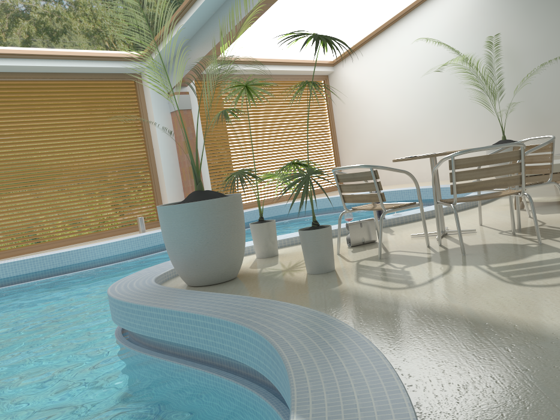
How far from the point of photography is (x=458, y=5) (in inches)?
431

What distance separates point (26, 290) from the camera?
677 cm

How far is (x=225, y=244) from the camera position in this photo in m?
3.92

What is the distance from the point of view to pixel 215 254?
12.8ft

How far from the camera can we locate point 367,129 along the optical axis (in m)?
13.2

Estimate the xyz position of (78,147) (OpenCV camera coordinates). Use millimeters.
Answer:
(-3671, -1145, 9737)

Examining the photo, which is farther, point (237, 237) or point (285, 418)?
point (237, 237)

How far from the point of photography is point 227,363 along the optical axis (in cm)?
295

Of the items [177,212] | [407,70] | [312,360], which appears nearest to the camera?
[312,360]

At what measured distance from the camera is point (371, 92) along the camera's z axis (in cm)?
1289

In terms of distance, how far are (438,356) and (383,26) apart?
1137 centimetres

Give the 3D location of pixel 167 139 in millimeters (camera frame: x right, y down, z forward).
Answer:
(-2189, -1376, 10394)

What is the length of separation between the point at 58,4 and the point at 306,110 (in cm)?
1018

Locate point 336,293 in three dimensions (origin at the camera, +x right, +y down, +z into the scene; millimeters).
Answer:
(341, 502, 3211)

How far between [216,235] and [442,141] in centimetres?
898

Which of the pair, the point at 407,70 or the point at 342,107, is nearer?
the point at 407,70

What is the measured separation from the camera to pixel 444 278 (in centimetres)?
318

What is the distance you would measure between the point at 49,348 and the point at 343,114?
428 inches

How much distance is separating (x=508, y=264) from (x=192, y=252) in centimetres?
213

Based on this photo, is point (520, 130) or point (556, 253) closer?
point (556, 253)

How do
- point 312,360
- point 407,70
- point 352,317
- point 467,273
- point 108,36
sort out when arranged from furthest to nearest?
point 108,36 → point 407,70 → point 467,273 → point 352,317 → point 312,360

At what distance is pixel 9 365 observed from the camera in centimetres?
362

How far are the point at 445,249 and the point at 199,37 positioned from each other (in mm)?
6811
